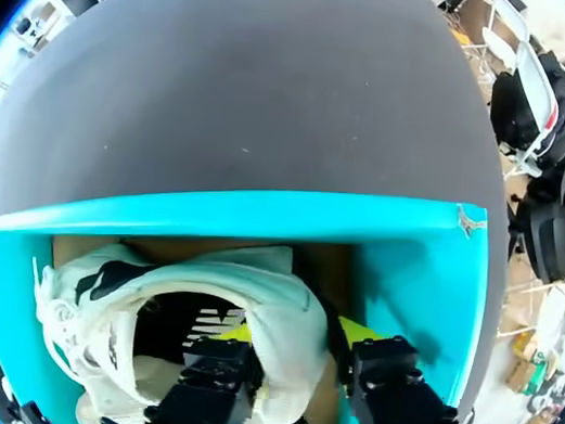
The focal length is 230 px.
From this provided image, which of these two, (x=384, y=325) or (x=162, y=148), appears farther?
(x=162, y=148)

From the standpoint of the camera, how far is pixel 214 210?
5.0 cm

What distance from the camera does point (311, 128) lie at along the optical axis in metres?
0.20

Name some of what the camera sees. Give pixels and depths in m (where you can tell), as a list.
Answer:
- teal cardboard shoebox (416, 275): 0.082 m
- beige-and-white lace-up sneaker (201, 282)

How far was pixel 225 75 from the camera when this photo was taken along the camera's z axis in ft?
0.67

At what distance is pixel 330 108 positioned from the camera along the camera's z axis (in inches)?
7.89

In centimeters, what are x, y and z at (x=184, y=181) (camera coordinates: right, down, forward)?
(-8.8, -2.8, 19.3)

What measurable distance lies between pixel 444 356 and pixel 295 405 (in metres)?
0.06

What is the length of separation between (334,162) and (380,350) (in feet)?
0.52

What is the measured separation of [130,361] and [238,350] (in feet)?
0.18

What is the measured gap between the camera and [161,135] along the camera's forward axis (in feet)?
0.65

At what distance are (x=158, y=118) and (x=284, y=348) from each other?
23.4 cm

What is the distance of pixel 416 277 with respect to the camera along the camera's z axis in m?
0.08

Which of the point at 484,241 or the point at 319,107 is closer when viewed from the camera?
the point at 484,241

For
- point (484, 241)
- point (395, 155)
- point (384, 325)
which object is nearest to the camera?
point (484, 241)

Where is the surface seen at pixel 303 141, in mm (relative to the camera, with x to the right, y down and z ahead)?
(17, -63, 196)

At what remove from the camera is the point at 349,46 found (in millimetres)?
211

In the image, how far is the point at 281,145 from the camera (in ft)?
0.64
